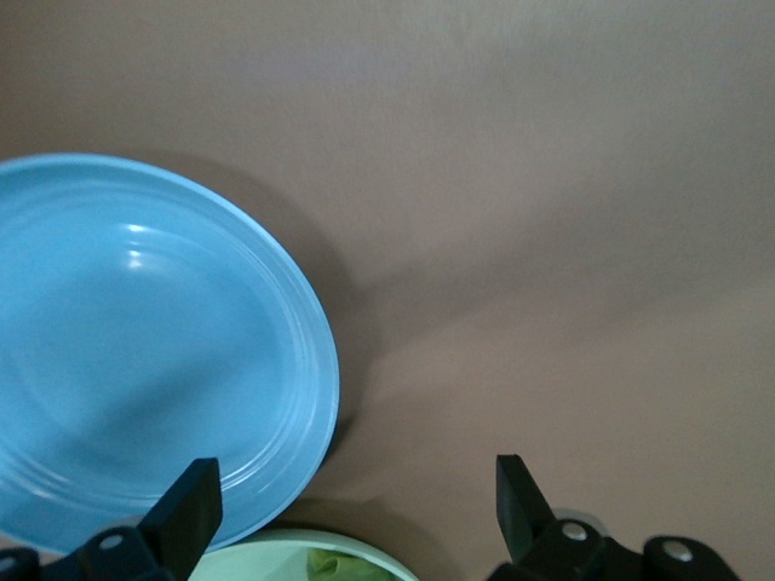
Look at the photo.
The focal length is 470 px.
Give me the fingertip distance to the plate at <167, 341>. Report lengths in cm.
11.6 cm

Determine how far the end effector tips are from the wrinkly green lettuce. Report lengths in cm.
12.0 cm

